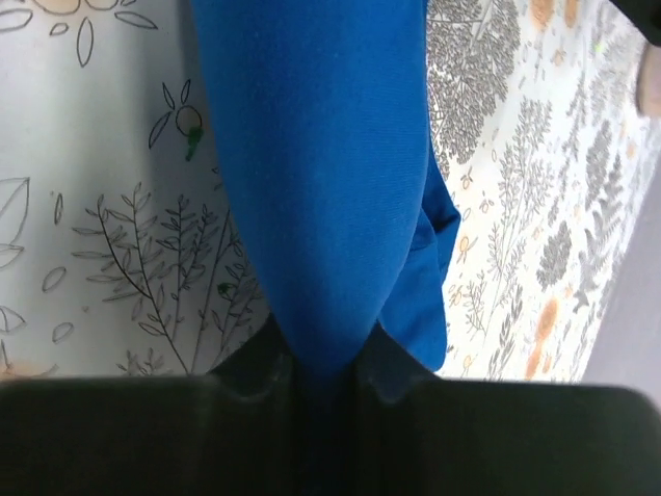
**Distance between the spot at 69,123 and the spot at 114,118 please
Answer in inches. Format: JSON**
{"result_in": 0.4}

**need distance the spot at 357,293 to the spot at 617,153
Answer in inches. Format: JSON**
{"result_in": 15.3}

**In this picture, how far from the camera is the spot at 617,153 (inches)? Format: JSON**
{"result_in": 14.6}

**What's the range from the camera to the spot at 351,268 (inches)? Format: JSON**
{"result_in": 3.8}

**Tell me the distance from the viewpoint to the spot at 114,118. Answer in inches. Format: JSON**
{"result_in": 4.3}

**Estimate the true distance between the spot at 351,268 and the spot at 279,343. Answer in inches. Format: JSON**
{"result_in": 1.0}

